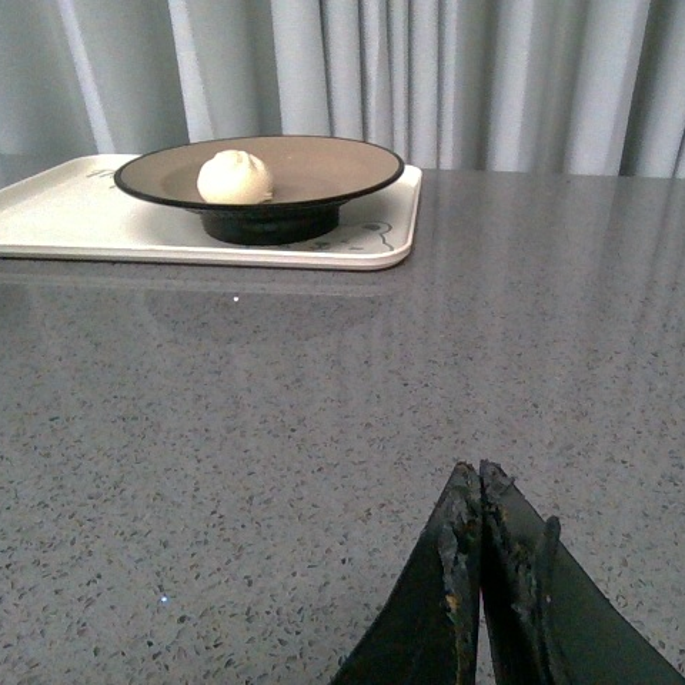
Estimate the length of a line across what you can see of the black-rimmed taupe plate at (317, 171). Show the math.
Real size ≈ 17.5 cm
Edges: (135, 196), (386, 185)
Apparent size = sqrt((386 - 135)^2 + (196 - 185)^2) = 251 px
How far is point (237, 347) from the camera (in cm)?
32.0
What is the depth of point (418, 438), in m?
0.254
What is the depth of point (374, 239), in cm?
46.3
